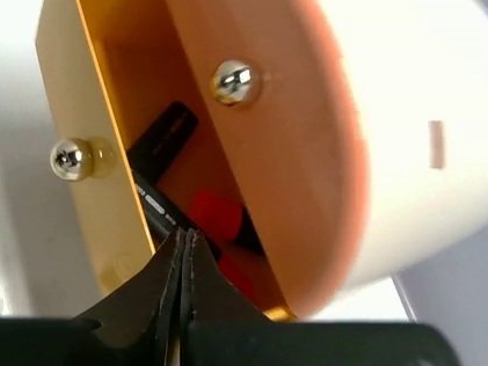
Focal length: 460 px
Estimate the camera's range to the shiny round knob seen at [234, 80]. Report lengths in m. Close to 0.205 m.
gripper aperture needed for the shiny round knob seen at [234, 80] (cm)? Roughly 2.1 cm.
